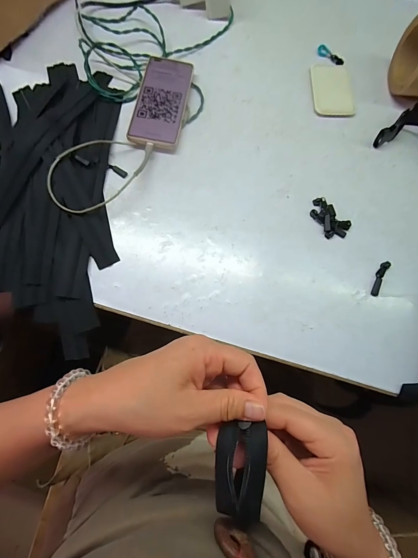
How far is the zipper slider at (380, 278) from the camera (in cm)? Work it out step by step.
Edges: (387, 261), (372, 296)
True span ≈ 5.3 cm
Apparent span = √((387 - 372)² + (296 - 261)²) = 38 px
Focal length ≈ 270 px
Depth = focal length × true span / apparent span = 270 × 5.3 / 38 = 37.7 cm
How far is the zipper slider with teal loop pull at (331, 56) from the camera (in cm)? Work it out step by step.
Edges: (318, 46), (341, 65)
True span ≈ 5.4 cm
Apparent span = √((341 - 318)² + (65 - 46)²) = 30 px
Depth = focal length × true span / apparent span = 270 × 5.4 / 30 = 48.6 cm
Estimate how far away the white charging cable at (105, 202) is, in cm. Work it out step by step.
Edges: (47, 192), (153, 149)
True span ≈ 16.7 cm
Apparent span = √((153 - 47)² + (192 - 149)²) = 114 px
Depth = focal length × true span / apparent span = 270 × 16.7 / 114 = 39.6 cm
